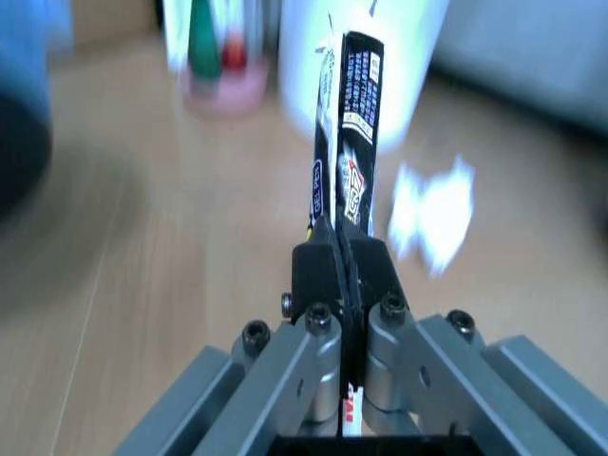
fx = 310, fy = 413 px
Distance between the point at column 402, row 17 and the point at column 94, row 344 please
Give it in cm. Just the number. 59.8
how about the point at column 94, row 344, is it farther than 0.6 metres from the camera no
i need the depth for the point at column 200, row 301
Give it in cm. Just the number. 41.0
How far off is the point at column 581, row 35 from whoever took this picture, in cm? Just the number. 75.8
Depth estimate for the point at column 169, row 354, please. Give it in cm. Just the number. 36.1
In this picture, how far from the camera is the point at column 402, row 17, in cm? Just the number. 53.6
